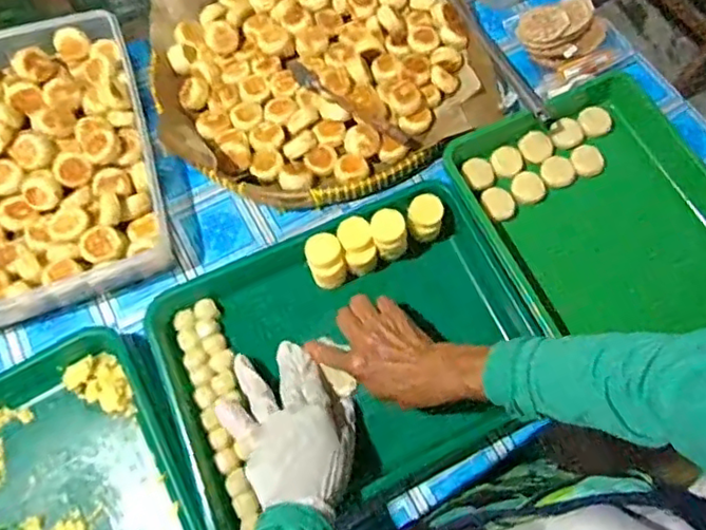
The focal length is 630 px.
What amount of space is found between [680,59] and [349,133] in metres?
1.30

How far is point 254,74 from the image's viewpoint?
796mm

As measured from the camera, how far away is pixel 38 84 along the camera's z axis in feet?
2.52

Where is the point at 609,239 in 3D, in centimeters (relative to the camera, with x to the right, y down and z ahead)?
(30.2, -3.2, 70.8)

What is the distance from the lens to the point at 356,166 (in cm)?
74.4

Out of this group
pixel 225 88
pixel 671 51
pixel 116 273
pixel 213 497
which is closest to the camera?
pixel 213 497

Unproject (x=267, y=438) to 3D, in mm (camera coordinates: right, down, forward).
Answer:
(-72, 149, 595)

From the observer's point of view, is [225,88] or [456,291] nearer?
[456,291]

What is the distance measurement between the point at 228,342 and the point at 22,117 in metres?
0.36

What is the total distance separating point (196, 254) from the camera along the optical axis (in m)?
0.74

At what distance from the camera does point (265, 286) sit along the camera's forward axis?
2.308ft

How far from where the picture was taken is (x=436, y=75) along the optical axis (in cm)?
76.4

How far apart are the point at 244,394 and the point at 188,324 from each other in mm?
101

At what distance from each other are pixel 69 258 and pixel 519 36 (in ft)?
1.99

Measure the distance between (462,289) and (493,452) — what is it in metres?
0.17

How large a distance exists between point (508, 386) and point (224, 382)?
0.29 metres

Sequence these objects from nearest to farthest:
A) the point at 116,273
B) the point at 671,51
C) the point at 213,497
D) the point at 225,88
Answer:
the point at 213,497 → the point at 116,273 → the point at 225,88 → the point at 671,51

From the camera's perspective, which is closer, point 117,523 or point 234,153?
point 117,523

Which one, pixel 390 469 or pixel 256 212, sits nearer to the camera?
pixel 390 469

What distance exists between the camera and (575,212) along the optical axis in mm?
714

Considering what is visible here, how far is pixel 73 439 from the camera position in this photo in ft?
2.21

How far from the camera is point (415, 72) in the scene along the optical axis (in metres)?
0.78

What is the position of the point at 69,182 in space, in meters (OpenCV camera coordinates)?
(-0.316, -0.100, 0.742)
